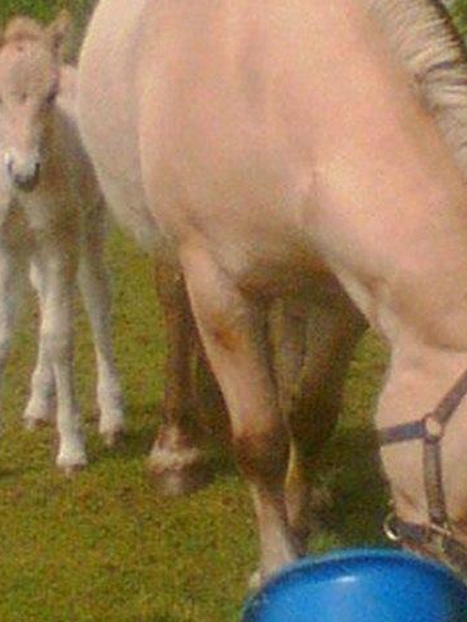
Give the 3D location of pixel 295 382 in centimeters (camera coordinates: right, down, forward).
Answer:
(19, 22, 550)

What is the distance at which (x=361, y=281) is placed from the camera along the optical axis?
4.00 m

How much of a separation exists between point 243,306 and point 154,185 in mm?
441

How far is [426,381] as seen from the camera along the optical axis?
382 cm

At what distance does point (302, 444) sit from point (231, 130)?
1.18 m

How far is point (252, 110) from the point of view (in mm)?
4359

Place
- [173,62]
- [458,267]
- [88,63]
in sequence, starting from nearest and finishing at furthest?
[458,267]
[173,62]
[88,63]

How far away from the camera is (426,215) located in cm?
382

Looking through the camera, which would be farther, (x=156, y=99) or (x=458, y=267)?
(x=156, y=99)

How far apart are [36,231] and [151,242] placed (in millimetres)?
538

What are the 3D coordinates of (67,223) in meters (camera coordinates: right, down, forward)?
(-0.57, -0.30, 5.97)

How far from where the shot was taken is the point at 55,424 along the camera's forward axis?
6638 millimetres

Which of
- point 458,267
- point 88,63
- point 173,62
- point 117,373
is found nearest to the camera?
point 458,267

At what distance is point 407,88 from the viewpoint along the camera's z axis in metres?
3.96

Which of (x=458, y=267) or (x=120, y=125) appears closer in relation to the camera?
(x=458, y=267)

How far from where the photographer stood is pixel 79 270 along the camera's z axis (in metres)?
6.50

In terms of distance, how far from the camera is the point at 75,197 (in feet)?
19.7

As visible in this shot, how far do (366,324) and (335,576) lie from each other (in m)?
1.25

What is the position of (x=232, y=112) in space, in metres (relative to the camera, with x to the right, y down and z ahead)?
(0.00, -0.50, 4.42)

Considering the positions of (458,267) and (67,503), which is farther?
(67,503)

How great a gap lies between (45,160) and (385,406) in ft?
7.30

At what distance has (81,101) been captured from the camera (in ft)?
19.1

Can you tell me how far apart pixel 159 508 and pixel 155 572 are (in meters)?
0.53
